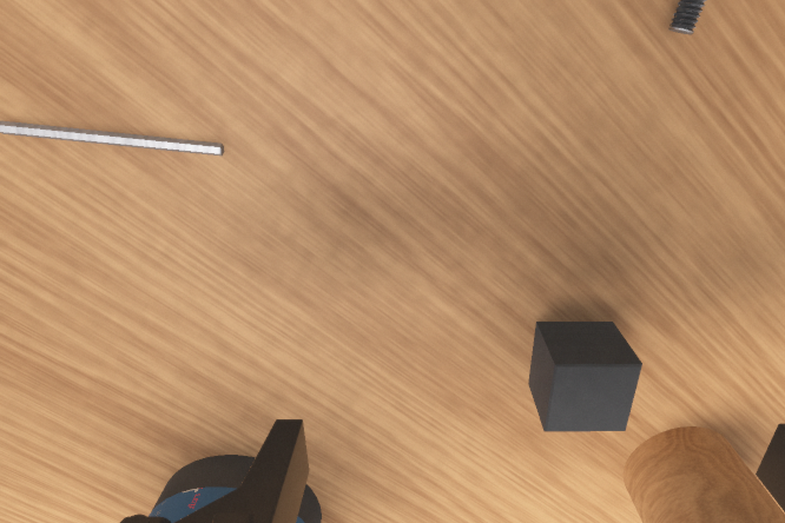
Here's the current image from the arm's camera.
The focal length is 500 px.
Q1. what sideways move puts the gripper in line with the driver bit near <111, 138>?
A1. Left: 0.105 m

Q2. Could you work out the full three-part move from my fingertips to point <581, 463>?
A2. Right: 0.035 m, down: 0.064 m, forward: 0.057 m

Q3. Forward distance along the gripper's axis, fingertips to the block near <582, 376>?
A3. About 0.032 m

